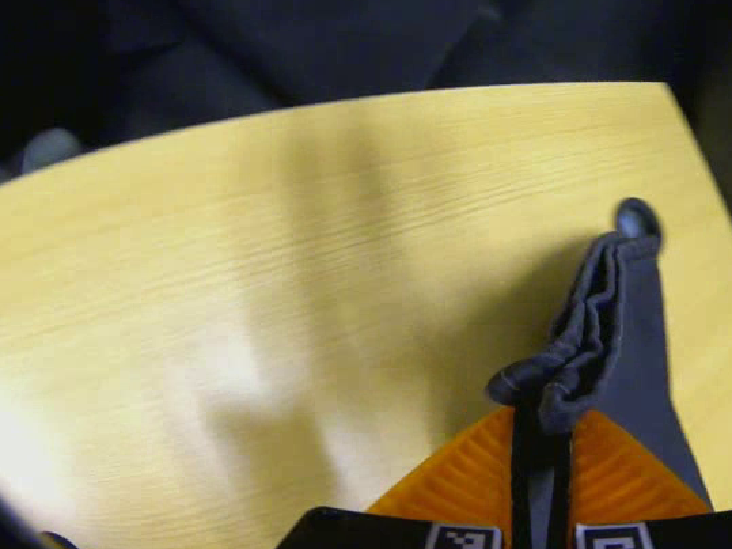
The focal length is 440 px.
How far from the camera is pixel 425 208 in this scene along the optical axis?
27.2 cm

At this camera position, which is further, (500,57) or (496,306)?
(500,57)

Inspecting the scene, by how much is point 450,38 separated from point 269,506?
621 mm

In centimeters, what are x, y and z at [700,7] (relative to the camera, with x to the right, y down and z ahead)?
(28.3, -29.3, 24.2)

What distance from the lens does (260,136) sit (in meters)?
0.260

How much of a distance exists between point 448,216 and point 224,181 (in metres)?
0.145

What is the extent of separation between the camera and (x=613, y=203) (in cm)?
29.7

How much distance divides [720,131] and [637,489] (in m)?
0.388

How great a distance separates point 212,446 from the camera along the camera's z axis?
0.220m

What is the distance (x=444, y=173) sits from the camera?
0.279 m

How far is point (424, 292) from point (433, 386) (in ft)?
0.209

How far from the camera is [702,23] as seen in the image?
24.8 centimetres

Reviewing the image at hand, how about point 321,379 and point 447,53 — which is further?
point 447,53

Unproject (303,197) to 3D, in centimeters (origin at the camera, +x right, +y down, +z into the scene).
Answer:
(-4.0, -5.0, 25.9)

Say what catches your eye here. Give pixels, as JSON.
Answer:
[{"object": "bunched cuffs", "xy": [588, 322]}]

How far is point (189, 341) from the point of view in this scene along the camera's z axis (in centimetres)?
22.7

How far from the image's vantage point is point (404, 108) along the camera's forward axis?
0.928 feet

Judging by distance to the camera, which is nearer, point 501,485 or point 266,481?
point 501,485
